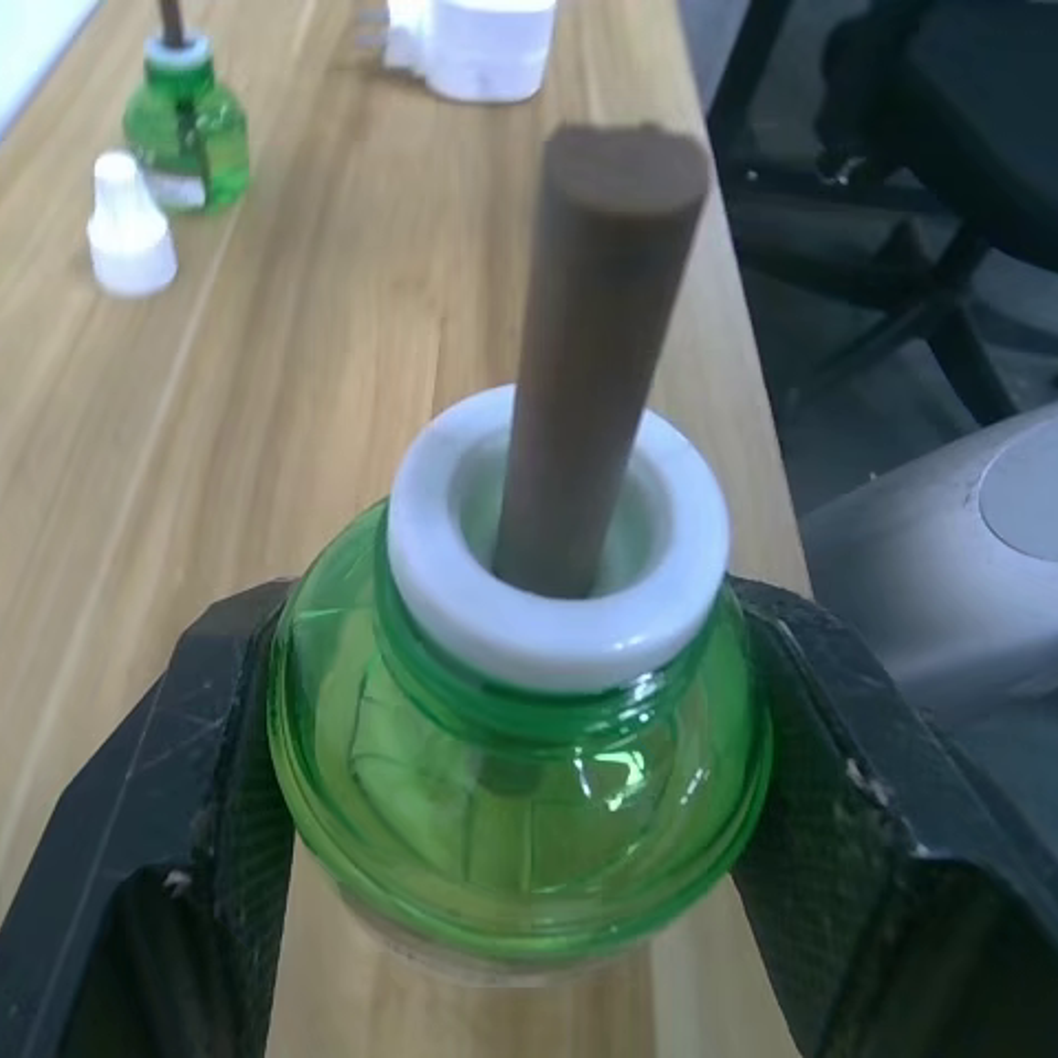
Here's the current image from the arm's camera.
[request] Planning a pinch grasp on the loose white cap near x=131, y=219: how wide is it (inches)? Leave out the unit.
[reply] 0.9
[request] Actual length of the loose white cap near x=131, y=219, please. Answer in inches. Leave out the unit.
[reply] 1.6
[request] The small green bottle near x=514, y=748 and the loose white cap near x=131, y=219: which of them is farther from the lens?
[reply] loose white cap
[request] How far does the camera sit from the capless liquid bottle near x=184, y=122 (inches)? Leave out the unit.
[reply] 10.0
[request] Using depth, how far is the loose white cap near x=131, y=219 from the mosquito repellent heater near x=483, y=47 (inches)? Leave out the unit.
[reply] 6.4
